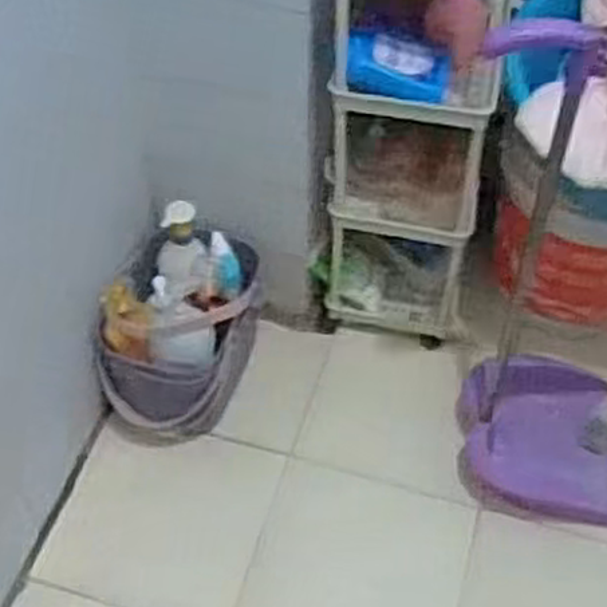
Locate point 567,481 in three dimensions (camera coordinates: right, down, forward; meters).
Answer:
(0.399, 0.269, 1.492)

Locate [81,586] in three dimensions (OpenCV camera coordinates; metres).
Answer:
(-0.311, 0.395, 1.385)

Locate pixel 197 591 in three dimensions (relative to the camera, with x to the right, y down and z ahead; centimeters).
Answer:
(-14.7, 40.1, 137.8)

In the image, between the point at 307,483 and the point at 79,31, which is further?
the point at 307,483

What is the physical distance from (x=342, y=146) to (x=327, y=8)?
0.638ft

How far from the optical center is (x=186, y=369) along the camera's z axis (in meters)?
1.436

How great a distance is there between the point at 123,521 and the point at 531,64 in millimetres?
841

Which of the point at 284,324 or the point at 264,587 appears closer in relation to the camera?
the point at 264,587

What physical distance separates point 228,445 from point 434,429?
354 millimetres

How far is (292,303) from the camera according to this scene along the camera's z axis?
1.663 metres

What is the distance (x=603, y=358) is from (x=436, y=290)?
0.305 m

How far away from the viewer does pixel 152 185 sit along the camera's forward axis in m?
1.566

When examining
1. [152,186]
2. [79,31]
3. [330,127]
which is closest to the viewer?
[79,31]

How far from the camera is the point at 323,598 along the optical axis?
54.53 inches

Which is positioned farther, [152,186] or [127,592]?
[152,186]

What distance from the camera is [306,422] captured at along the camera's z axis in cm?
158.4

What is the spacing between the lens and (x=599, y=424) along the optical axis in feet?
4.999

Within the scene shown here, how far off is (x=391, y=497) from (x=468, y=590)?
0.556 feet

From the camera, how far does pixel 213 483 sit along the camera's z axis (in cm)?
144.3

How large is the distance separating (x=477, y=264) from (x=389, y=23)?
474 mm

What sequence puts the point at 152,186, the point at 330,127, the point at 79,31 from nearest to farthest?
1. the point at 79,31
2. the point at 330,127
3. the point at 152,186

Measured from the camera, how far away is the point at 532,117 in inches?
45.53

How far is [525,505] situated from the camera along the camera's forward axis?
1.476 m
